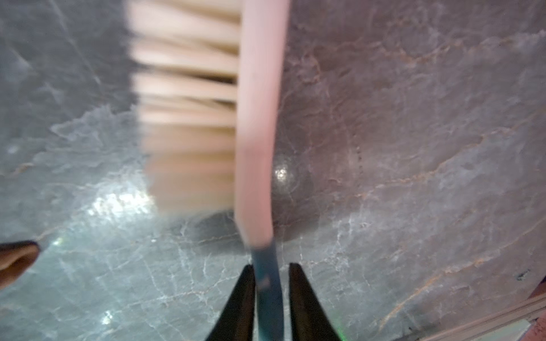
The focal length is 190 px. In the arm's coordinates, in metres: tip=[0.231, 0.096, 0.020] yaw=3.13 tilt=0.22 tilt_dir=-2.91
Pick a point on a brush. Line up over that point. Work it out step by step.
Brush: at (192, 107)
Where the gripper would land: (270, 277)
Gap right in the picture ≈ -0.028 m
Gap up in the picture ≈ 0.075 m
Picture right, in the arm's axes = (cos(yaw), sin(yaw)) = (cos(3.13), sin(3.13)) = (-1.000, 0.012)
Picture up, in the arm's axes = (-sin(yaw), cos(yaw)) = (-0.012, -1.000)
Move = gap right * picture right + gap up * picture up = -0.028 * (-1.000, 0.012) + 0.075 * (-0.012, -1.000) = (0.027, -0.075) m
New position = tip + move = (0.231, 0.096) + (0.027, -0.075) = (0.258, 0.021) m
Distance to move = sqrt(0.027^2 + (-0.075)^2) = 0.080 m
Lined up to begin with (within 0.02 m)? 0.080 >= 0.02, so no
